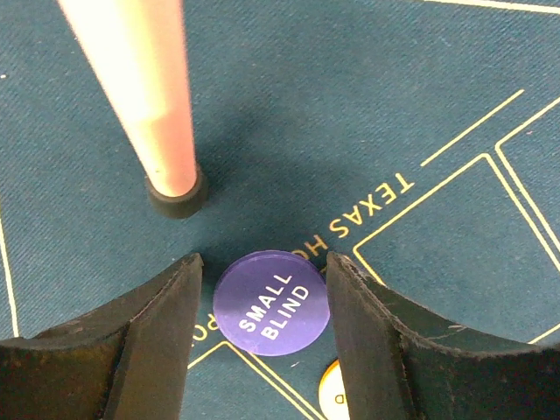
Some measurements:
camera range to the flat purple disc at pixel (273,302): 6 in
the surface at (101,94)/the pale pink tripod leg at pixel (134,87) farther from lens: The surface at (101,94)
the surface at (23,178) vs the surface at (319,335) closest: The surface at (23,178)
